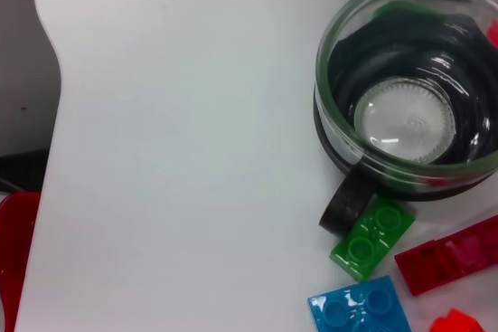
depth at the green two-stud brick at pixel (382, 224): 0.206 metres
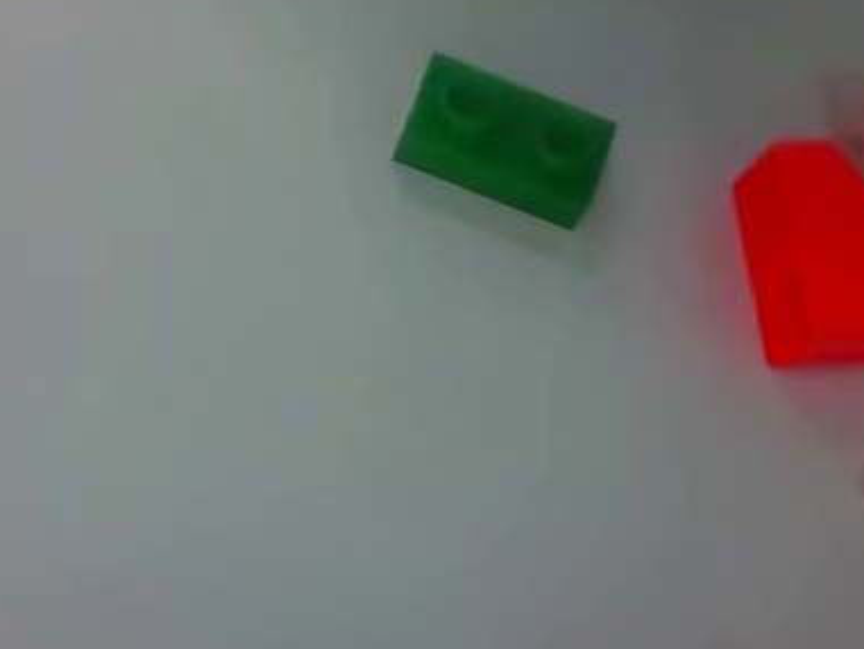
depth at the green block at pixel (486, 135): 0.211 metres
